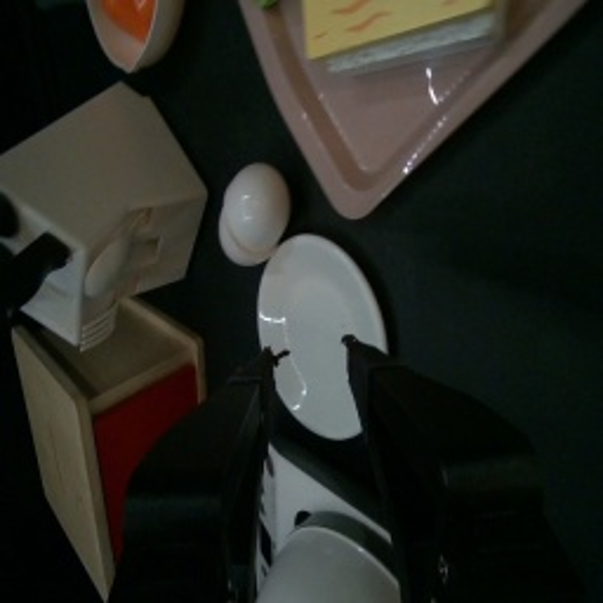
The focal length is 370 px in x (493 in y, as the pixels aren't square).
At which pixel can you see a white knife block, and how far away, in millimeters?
[107, 201], 230 millimeters

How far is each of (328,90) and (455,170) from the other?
0.242 feet

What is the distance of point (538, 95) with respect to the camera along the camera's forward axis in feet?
0.460

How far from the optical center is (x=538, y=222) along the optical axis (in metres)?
0.148

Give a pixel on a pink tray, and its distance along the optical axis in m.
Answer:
(401,95), 0.171 m

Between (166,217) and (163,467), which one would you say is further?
(166,217)

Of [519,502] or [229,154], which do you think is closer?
[519,502]

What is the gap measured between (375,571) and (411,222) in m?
0.140

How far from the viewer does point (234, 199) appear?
0.211m

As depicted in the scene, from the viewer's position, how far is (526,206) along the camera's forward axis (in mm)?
150

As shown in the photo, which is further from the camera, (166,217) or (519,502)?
(166,217)

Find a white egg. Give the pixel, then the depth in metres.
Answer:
[253,208], 0.208 metres

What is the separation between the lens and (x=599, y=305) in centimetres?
14.1

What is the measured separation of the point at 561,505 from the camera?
0.164 metres

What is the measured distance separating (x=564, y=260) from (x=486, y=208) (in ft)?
0.109

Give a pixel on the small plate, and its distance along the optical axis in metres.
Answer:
(321,302), 0.226 metres

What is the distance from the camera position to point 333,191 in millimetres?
194

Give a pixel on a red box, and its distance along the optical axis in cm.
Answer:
(83, 425), 26.3 cm

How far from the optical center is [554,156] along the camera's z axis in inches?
5.53

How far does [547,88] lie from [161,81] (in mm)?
260

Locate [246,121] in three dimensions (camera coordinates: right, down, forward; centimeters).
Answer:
(-3.2, -9.0, 23.8)

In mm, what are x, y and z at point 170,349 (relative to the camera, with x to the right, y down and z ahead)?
(-108, 29, 318)
